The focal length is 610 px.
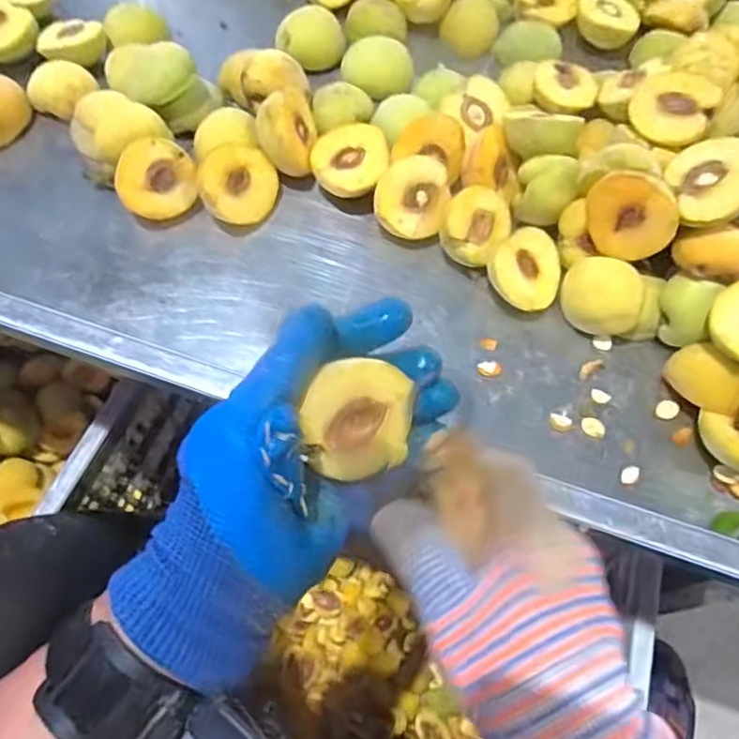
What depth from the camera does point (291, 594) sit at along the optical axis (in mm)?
254

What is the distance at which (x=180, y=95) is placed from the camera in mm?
500

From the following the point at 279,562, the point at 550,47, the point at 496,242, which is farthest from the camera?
the point at 550,47

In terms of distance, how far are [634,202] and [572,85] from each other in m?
0.17

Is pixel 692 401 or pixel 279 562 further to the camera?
pixel 692 401

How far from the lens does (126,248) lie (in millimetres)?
471

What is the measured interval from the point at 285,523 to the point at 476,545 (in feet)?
0.25

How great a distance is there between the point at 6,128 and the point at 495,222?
0.41 meters

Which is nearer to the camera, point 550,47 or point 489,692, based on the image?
point 489,692

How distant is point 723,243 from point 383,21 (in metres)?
0.37

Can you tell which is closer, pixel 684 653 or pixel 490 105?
pixel 490 105

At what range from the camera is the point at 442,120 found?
487 mm

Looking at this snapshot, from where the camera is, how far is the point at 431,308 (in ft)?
1.51

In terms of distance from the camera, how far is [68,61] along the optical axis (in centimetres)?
53.1

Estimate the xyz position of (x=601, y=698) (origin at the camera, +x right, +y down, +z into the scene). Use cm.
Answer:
(8.0, 11.3, 21.1)

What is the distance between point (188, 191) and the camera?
0.47 meters

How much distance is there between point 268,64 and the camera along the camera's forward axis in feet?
1.65

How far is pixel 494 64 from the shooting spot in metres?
0.59

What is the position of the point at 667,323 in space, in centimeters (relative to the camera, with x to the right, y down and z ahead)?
(21.2, -3.3, 43.8)

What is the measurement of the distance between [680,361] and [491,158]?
209 millimetres

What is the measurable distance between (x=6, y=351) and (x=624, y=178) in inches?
31.20

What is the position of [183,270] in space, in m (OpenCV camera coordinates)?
(-0.140, -0.075, 0.464)

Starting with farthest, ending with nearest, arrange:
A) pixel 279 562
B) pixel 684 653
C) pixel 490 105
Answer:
pixel 684 653 → pixel 490 105 → pixel 279 562
